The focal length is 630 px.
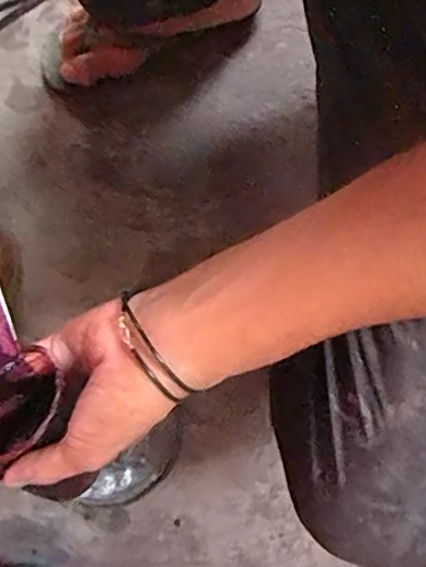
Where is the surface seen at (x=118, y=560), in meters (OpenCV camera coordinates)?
(-0.090, 0.267, 0.618)

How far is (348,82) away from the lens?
41.7 centimetres

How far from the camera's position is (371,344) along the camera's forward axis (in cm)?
35.7

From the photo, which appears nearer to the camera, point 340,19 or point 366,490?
point 366,490

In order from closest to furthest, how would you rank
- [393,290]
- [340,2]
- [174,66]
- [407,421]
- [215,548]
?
[393,290] < [407,421] < [340,2] < [215,548] < [174,66]

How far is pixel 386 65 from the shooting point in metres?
0.404

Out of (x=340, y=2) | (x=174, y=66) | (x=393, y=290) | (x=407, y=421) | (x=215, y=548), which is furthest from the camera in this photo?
(x=174, y=66)

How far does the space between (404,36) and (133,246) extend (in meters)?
0.391

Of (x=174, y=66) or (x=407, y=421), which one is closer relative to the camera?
(x=407, y=421)

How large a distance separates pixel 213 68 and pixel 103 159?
16.4cm

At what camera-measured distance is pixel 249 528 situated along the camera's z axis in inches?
24.54

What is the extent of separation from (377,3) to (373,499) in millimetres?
301

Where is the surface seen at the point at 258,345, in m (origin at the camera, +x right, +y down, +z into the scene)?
(0.025, 0.033, 0.339)

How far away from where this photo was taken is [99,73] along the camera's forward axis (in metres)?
0.718

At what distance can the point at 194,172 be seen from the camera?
0.716 metres

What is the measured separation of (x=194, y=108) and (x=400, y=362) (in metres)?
0.464

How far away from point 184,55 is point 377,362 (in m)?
0.494

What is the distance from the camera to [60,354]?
40.4 centimetres

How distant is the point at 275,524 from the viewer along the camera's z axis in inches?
24.48

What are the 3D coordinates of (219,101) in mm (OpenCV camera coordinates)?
(8, -209, 723)

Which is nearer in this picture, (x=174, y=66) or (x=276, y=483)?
(x=276, y=483)

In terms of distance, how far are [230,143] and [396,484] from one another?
47.1 centimetres

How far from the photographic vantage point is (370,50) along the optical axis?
406 millimetres
